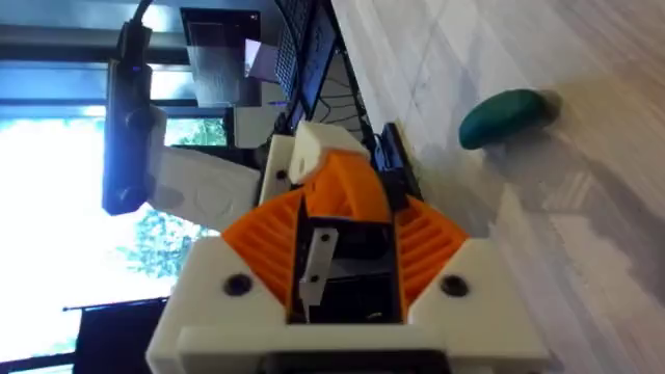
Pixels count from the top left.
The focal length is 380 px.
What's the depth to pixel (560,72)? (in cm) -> Approximately 24.7 centimeters.
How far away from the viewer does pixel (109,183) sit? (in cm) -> Close to 28.4 centimeters.
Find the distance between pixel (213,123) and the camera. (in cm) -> 308.2 centimeters.
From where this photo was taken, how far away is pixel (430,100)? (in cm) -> Estimated at 41.6 centimeters.
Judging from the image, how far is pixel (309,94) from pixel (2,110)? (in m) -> Just about 2.660 meters.
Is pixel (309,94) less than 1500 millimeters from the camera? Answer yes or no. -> yes
